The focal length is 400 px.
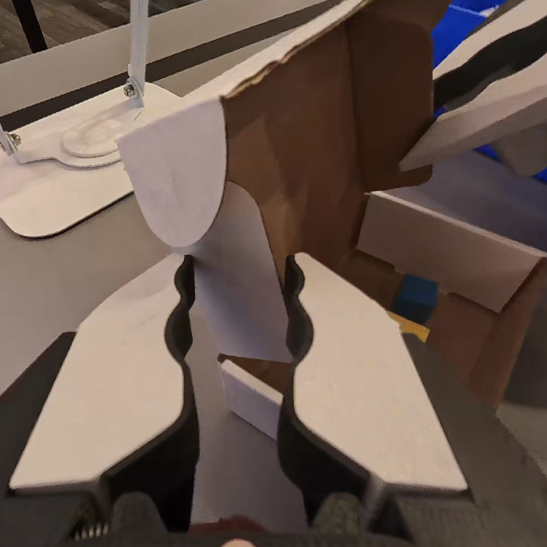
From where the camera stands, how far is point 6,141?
33.1 cm

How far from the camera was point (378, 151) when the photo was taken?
21.8 centimetres

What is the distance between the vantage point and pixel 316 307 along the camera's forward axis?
3.98 inches

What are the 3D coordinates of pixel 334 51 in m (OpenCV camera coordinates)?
(0.025, -0.094, 0.177)

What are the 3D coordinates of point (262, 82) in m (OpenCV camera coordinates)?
(-0.005, -0.066, 0.140)

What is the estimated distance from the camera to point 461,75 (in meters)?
0.22

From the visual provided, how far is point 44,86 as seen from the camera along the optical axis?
0.46 m

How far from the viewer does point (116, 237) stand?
302 mm

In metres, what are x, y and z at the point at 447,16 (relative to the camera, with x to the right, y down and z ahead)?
(0.137, -0.205, 0.343)

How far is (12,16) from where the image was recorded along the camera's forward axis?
255.3cm

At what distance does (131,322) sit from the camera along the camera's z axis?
0.09m

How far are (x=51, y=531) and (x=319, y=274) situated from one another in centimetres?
8.5

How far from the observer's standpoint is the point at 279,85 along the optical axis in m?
0.15
